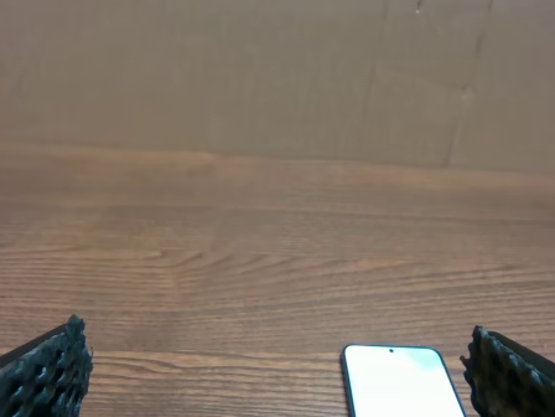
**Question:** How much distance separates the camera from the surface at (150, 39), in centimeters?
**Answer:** Roughly 54.1 cm.

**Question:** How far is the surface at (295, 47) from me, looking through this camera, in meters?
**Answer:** The surface at (295, 47) sits about 0.553 m away.

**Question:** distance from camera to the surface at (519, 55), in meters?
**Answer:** About 0.568 m.

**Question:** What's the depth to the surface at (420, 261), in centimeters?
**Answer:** About 41.8 cm from the camera.

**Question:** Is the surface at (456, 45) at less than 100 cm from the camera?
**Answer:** yes

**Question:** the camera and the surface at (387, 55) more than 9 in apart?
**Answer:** yes

